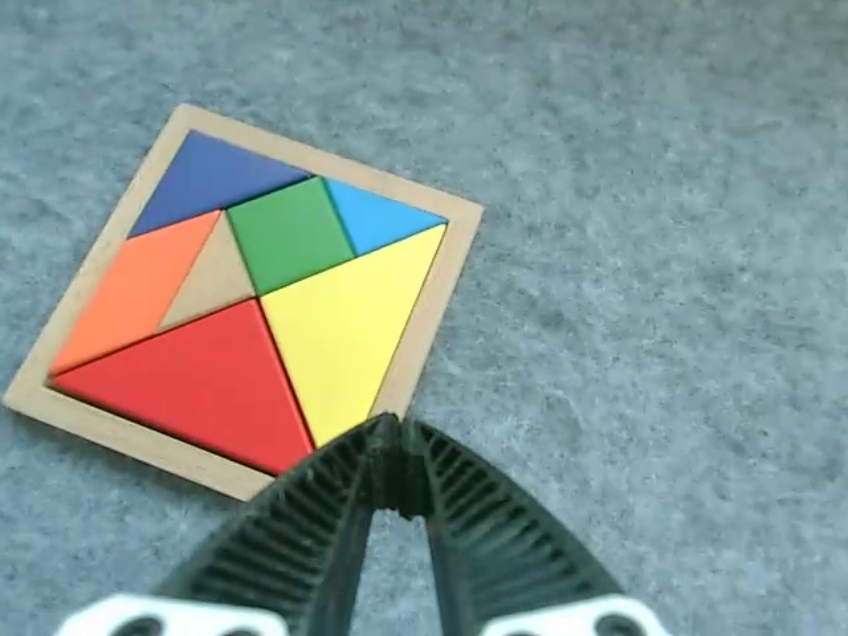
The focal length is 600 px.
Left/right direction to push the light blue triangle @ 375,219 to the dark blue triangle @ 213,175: left.
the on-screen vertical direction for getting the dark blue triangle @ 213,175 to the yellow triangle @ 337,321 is down
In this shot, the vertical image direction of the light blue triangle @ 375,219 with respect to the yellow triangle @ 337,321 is up.
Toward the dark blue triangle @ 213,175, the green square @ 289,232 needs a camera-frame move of 2.8 cm to the left, 2.1 cm up and 0.6 cm forward.
